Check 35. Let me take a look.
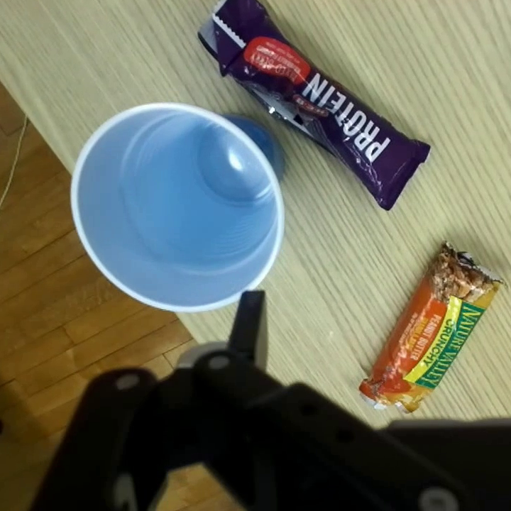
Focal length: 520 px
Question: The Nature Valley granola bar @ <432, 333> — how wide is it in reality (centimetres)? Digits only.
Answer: 4.3

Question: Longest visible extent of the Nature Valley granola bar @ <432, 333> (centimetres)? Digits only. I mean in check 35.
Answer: 11.7

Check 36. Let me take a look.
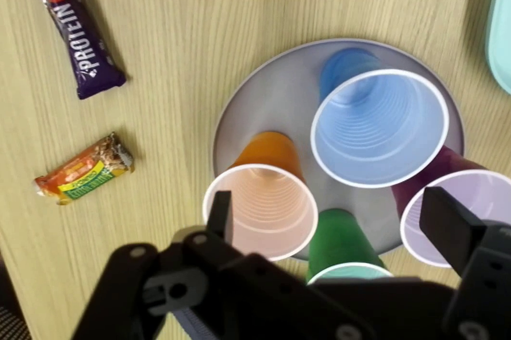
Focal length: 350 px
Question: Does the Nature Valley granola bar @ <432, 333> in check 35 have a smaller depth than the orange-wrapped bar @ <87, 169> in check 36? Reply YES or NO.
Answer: YES.

